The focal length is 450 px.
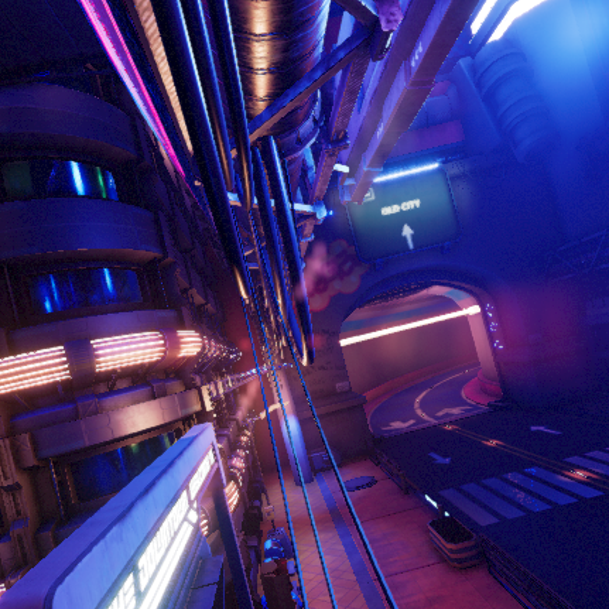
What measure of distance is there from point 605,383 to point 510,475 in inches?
606

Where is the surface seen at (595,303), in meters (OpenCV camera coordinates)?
(19.47, 0.09, 31.92)

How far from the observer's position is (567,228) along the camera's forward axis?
34298 mm

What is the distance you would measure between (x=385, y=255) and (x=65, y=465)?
86.4 feet

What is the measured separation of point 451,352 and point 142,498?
7567 cm

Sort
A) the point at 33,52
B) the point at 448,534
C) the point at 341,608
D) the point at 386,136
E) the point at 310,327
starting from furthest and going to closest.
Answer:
the point at 448,534
the point at 341,608
the point at 33,52
the point at 310,327
the point at 386,136

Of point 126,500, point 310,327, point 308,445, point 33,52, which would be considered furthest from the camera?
point 308,445

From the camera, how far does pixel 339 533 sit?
1880 cm

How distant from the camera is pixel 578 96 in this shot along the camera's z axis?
110 feet

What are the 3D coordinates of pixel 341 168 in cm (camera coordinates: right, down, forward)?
(58, -222, 781)

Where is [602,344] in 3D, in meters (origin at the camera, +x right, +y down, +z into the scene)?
(20.47, 2.91, 32.54)

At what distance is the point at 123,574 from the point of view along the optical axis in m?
2.45

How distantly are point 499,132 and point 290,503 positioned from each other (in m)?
28.3

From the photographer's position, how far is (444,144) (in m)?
37.2

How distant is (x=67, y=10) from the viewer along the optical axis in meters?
9.13

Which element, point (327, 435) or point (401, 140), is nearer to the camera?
point (327, 435)

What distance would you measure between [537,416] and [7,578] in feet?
105

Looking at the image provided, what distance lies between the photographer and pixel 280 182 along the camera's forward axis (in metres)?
6.34

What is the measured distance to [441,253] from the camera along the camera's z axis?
1333 inches

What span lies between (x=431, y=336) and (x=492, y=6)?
4533cm

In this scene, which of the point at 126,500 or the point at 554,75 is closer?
the point at 126,500

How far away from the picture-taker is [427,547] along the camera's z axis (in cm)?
1601
